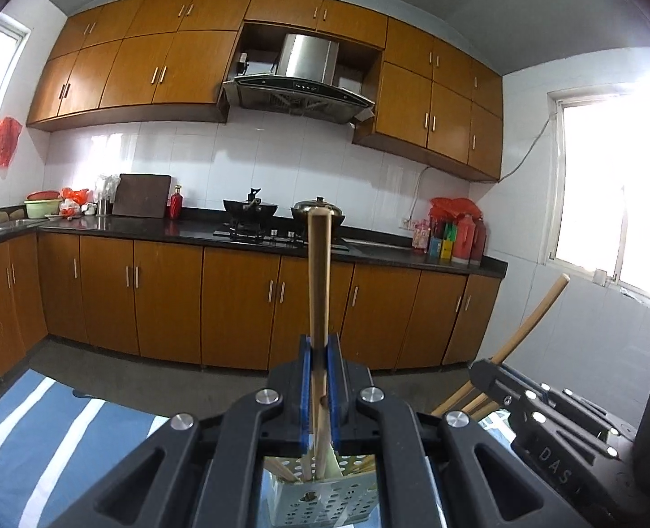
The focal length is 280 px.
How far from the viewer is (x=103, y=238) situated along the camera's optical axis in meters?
1.049

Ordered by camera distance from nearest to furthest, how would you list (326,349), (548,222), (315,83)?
(326,349) < (315,83) < (548,222)

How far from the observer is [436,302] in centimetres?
156.8

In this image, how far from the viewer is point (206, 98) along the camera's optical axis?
3.932ft

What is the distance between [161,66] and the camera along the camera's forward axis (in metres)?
1.068

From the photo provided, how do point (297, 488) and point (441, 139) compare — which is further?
point (441, 139)

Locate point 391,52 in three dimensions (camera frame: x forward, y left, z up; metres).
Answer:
(1.359, -0.440, 1.381)

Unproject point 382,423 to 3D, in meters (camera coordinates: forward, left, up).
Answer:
(0.065, -0.016, -0.044)

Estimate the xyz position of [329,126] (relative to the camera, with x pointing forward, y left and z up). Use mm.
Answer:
(1743, -35, 958)

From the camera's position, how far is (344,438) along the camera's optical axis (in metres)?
0.065

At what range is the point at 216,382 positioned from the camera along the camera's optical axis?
129.3 cm

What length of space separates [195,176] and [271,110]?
668 millimetres

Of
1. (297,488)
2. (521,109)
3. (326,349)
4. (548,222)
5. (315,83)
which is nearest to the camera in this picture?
(326,349)

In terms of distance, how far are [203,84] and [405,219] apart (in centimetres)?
165.3

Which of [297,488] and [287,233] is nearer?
[297,488]

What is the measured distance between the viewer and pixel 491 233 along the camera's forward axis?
6.010 ft

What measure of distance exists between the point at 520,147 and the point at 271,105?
178.2 cm

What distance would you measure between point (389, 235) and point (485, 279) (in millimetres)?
773

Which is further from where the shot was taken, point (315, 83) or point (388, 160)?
point (388, 160)

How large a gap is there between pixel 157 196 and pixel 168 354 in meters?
0.996

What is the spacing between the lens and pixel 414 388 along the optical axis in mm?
1525

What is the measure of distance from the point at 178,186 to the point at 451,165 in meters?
1.891

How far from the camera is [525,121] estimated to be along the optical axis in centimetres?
143.3
